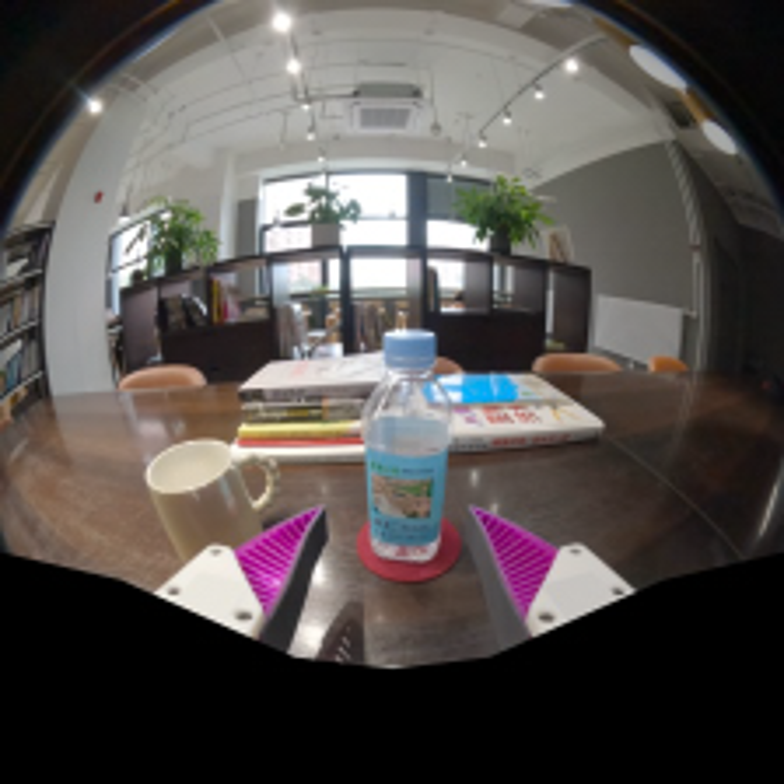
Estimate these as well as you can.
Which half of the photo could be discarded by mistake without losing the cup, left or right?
right

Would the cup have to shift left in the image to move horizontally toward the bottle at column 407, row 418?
no

